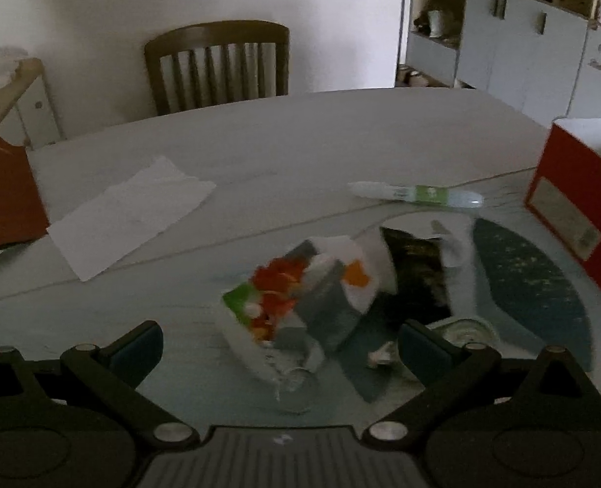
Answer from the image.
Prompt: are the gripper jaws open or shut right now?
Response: The jaws are open, with a wide gap between them.

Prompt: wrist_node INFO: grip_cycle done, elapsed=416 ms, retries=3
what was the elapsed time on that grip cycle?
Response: The elapsed time was 416 ms.

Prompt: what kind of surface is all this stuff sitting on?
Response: It's all on a pale table with a wooden chair at the far side.

Prompt: How far into the scene is the surface at (522, 2), counting from the camera? A rough figure will do.
Response: 155 centimeters

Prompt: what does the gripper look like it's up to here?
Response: It looks like it's about to pick up or tidy some of the packets and other clutter in front of it.

